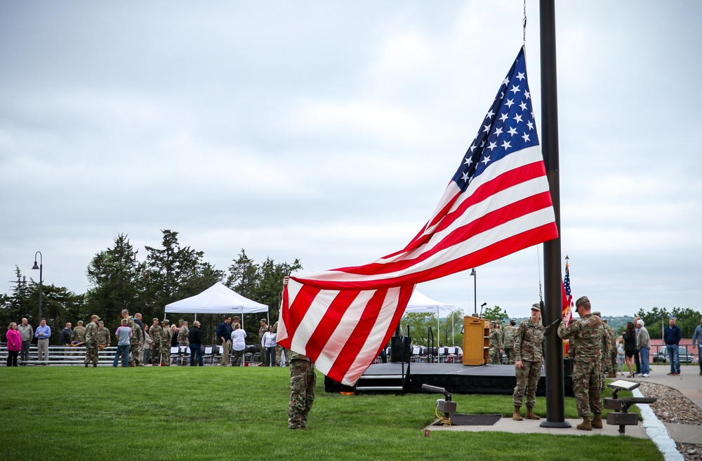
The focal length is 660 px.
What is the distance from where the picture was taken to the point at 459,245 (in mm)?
8984

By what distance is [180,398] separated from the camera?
15.0m

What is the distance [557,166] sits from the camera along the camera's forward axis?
35.1 ft

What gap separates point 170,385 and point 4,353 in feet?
66.2

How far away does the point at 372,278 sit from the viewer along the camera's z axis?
9031mm

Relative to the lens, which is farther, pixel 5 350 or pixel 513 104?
pixel 5 350

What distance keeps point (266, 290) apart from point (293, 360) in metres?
58.9

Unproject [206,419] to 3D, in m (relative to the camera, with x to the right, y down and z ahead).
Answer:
(-2.62, 3.43, 11.90)

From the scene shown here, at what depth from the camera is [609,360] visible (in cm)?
2020

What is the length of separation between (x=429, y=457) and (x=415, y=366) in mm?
13817

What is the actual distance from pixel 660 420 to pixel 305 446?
6931 millimetres

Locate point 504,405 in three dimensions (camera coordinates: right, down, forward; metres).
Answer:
(3.29, 3.76, 14.09)

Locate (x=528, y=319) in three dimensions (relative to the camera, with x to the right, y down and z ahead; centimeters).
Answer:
(343, 172, 1270)

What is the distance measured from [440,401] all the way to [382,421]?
1.33 m

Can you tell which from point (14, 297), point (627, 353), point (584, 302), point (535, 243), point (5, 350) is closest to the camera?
point (535, 243)

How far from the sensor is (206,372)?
23.3 meters

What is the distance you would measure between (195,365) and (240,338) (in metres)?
2.39

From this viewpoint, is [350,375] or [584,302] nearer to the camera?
[350,375]

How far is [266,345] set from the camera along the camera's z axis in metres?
32.1

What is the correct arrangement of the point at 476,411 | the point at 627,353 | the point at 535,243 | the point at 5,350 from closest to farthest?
the point at 535,243
the point at 476,411
the point at 627,353
the point at 5,350

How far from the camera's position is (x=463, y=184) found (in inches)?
381

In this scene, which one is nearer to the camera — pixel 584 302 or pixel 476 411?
pixel 584 302

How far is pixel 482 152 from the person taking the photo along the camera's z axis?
32.5ft
